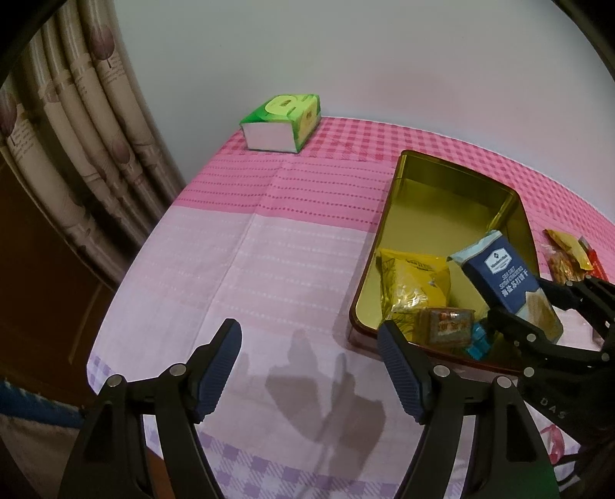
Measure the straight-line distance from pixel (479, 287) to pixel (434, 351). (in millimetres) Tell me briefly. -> From pixel (479, 287) to pixel (434, 351) it is 66 mm.
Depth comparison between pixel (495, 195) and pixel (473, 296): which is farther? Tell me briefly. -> When pixel (495, 195) and pixel (473, 296) are compared by camera distance, the farther is pixel (495, 195).
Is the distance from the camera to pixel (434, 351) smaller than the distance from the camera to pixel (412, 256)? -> yes
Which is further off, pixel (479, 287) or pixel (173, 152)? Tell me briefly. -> Looking at pixel (479, 287) and pixel (173, 152), the one further back is pixel (173, 152).
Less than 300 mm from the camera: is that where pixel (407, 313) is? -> yes
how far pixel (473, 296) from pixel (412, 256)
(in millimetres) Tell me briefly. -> As the crow flies, pixel (473, 296) to pixel (412, 256) is 80 mm.
